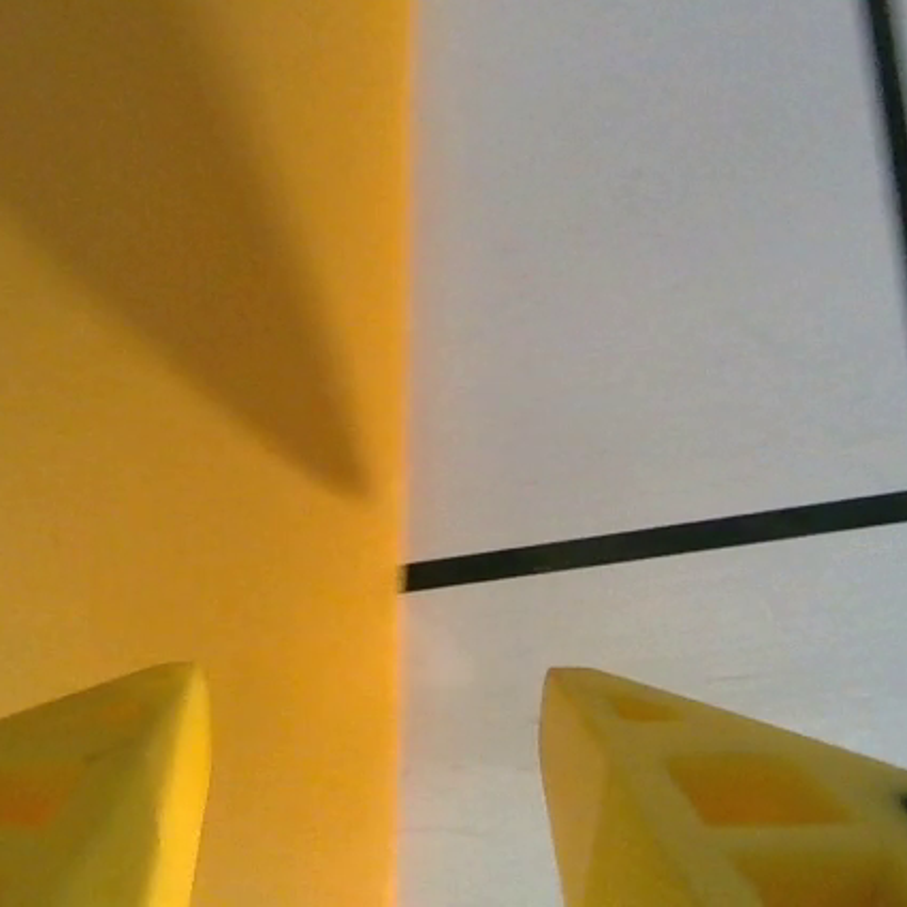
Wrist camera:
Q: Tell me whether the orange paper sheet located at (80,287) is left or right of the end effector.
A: Should be left.
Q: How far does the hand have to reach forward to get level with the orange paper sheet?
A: Around 0.046 m to go.
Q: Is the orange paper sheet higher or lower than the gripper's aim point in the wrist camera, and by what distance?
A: Around 0.033 m up, I think.
